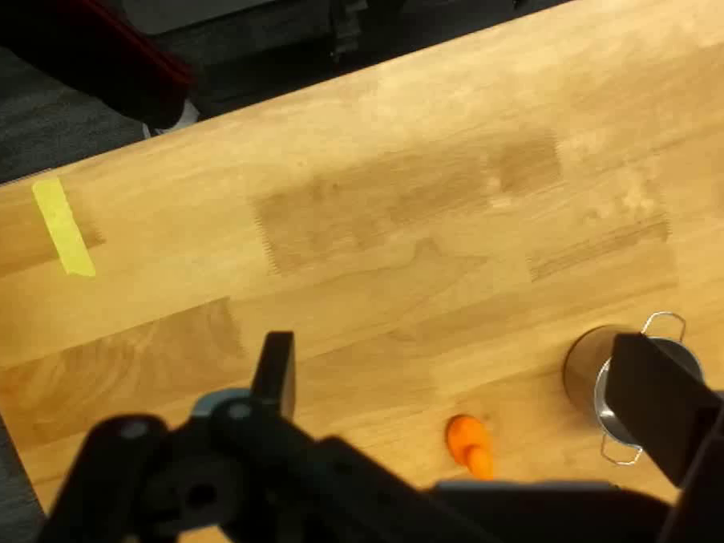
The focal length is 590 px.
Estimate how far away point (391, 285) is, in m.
0.53
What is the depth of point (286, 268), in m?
0.52
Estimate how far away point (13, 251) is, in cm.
51.1
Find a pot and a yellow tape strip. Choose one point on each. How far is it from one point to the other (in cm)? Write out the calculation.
Pot: at (584, 370), depth ~ 50.9 cm
Yellow tape strip: at (64, 228), depth ~ 51.0 cm
Gap in the image plane ~ 46.7 cm
Depth gap = 51.0 - 50.9 = 0.1 cm
Distance = sqrt(gap in the image plane**2 + depth gap**2) = sqrt(46.7**2 + 0.1**2) = 46.7 cm
